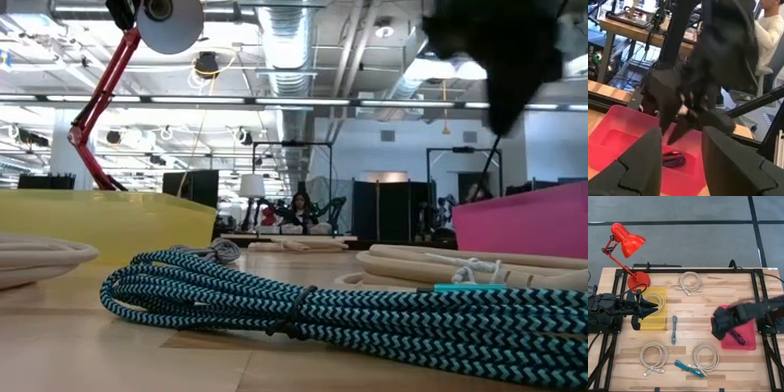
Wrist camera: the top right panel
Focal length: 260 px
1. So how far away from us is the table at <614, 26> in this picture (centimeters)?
190.9
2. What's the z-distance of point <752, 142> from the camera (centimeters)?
81.2
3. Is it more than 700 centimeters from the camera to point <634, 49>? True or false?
false
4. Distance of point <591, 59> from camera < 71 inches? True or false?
false
